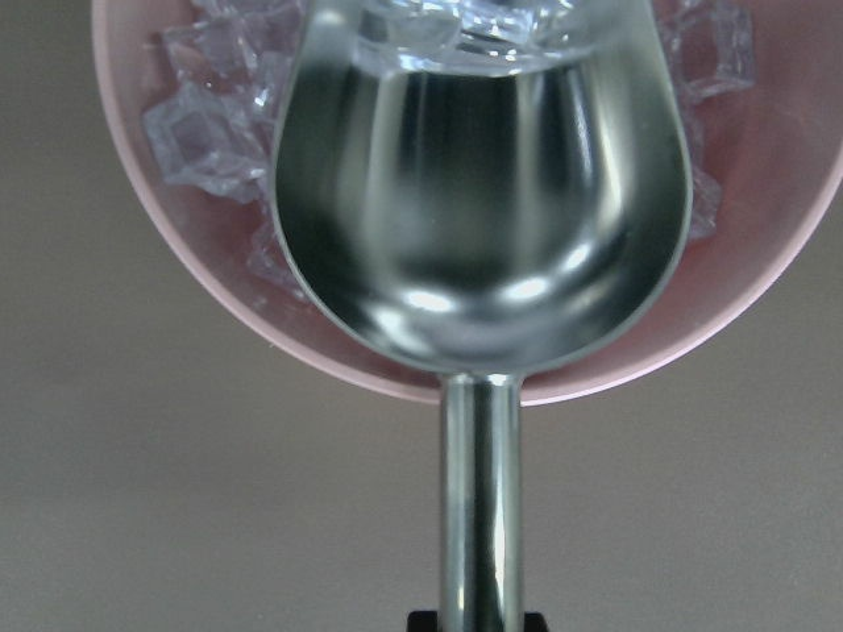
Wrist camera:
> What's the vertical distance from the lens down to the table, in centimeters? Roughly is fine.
24 centimeters.
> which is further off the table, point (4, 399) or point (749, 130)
Point (749, 130).
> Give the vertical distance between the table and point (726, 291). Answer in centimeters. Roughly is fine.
7 centimeters.
